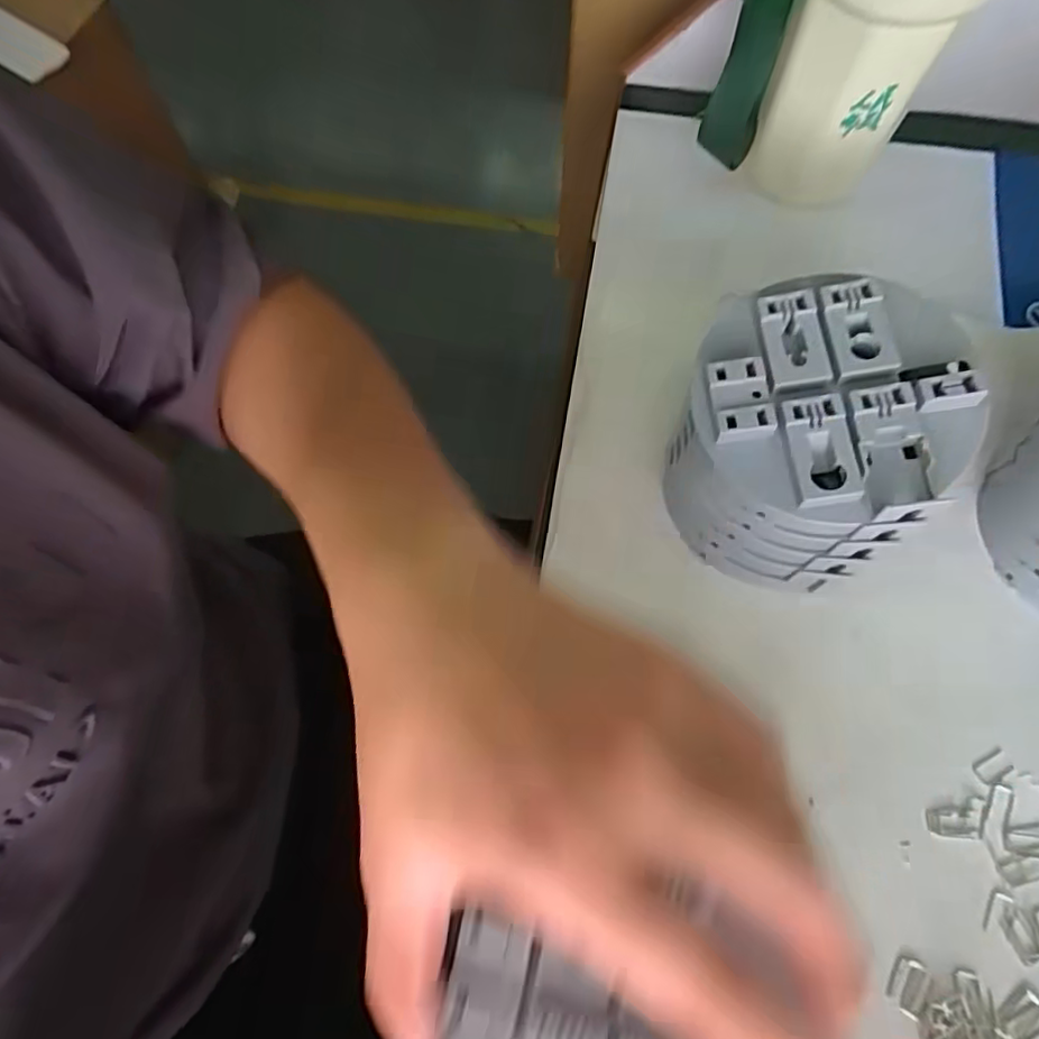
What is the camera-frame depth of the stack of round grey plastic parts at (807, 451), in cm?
27.7
